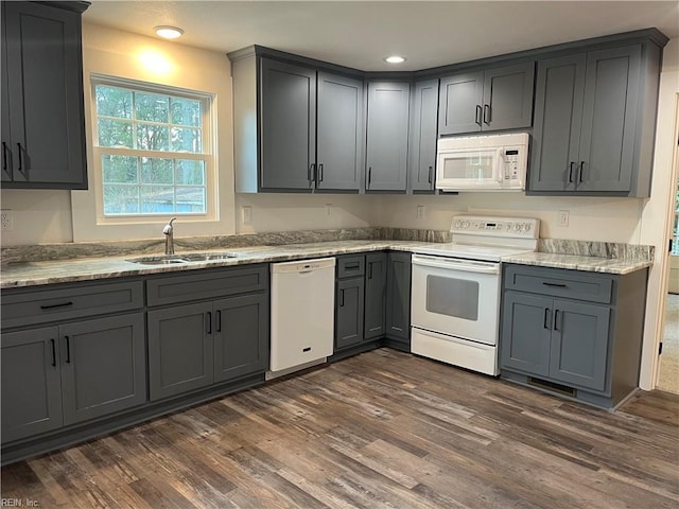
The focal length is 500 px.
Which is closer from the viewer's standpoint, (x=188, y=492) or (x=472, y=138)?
(x=188, y=492)

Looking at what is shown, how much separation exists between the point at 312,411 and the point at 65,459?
1.32 m

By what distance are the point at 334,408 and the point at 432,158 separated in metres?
2.23

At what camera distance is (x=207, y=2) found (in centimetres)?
270

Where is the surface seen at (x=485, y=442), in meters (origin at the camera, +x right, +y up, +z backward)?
(0.79, -1.02, -2.71)

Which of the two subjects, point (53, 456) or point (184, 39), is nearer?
point (53, 456)

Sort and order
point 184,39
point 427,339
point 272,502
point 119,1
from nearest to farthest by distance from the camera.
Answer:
point 272,502 → point 119,1 → point 184,39 → point 427,339

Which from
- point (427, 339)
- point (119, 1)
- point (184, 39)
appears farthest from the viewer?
point (427, 339)

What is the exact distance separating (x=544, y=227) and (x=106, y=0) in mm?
3284

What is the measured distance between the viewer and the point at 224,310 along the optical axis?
3145 mm

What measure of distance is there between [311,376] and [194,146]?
6.22 ft

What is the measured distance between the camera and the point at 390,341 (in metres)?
4.37

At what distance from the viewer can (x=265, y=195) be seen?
4.08 m

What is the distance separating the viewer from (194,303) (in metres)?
2.98

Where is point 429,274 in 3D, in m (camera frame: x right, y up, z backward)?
(0.70, -0.15, -3.94)

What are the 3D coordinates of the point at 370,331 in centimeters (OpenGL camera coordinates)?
(26, -64, -420)

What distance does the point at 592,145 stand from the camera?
11.0ft

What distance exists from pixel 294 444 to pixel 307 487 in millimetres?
396

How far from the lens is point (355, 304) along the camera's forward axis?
13.2 feet

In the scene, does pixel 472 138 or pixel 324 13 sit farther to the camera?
pixel 472 138

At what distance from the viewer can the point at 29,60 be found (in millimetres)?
2531

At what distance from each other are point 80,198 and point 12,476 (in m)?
1.57

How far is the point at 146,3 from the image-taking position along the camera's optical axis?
2721mm
